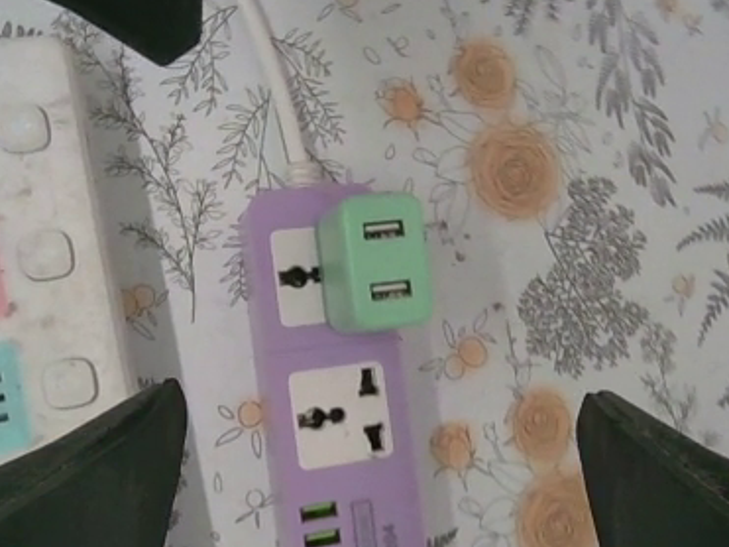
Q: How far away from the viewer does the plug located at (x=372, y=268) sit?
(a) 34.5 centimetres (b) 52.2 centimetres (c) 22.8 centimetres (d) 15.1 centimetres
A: (c) 22.8 centimetres
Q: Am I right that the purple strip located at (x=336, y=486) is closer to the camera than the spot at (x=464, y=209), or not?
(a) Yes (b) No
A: (a) Yes
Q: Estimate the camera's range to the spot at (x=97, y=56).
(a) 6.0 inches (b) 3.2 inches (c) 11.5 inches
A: (c) 11.5 inches
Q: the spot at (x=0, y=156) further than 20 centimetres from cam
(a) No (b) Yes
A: (b) Yes
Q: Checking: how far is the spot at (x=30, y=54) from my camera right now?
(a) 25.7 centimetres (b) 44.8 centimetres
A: (a) 25.7 centimetres
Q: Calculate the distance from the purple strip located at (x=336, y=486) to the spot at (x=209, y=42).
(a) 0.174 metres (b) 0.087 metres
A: (a) 0.174 metres
